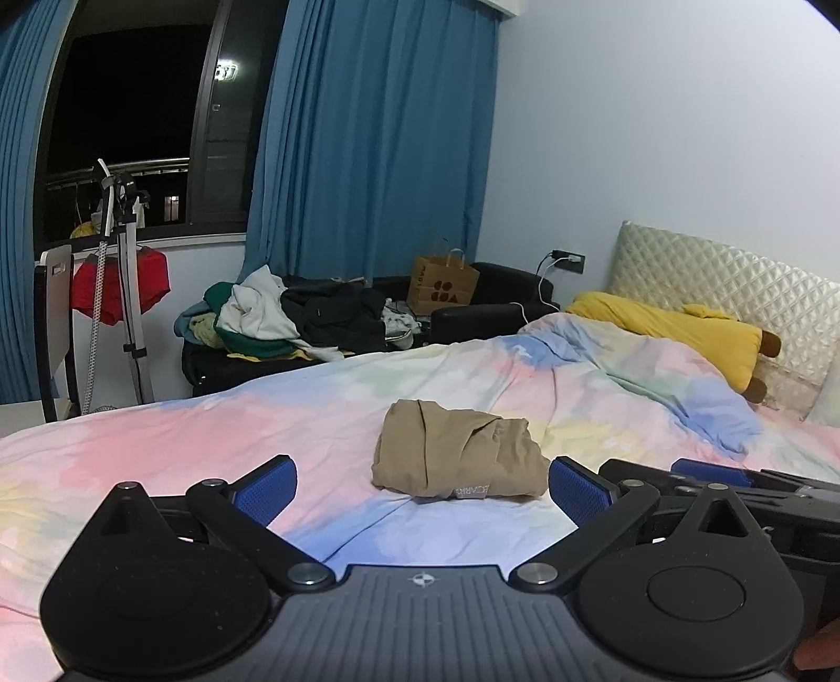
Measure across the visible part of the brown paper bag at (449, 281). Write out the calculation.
Real size ≈ 34.5 cm
Edge pixels: (409, 287), (478, 277)
Apparent size = √((478 - 409)² + (287 - 277)²) = 70 px
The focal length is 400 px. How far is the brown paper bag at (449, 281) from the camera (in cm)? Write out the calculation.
Depth = focal length · real size / apparent size = 400 · 34.5 / 70 = 197.1 cm
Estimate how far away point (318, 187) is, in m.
1.609
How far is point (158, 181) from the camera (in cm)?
146.3
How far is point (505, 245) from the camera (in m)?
2.018
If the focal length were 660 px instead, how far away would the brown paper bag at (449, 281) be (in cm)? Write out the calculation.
Depth = focal length · real size / apparent size = 660 · 34.5 / 70 = 325.3 cm
